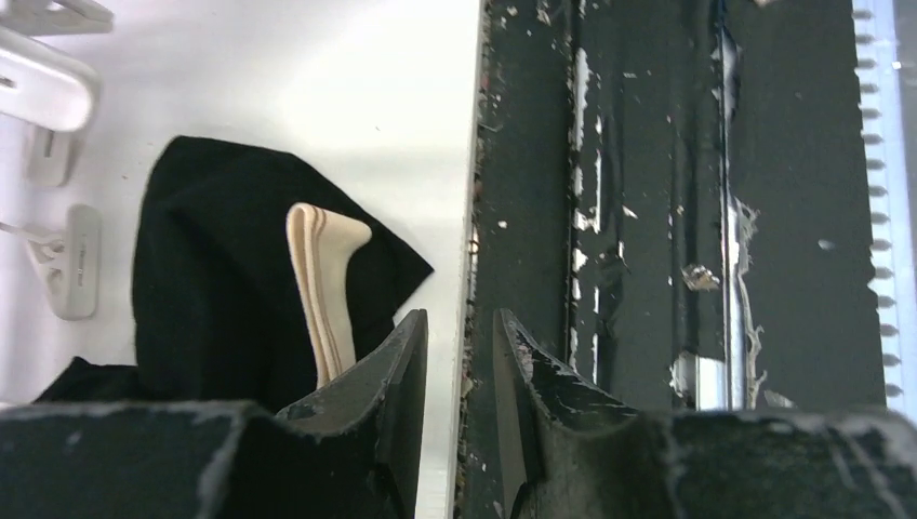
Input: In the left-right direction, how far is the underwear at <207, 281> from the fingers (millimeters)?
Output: 96 mm left
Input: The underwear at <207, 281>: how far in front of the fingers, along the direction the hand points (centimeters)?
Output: 2.6 cm
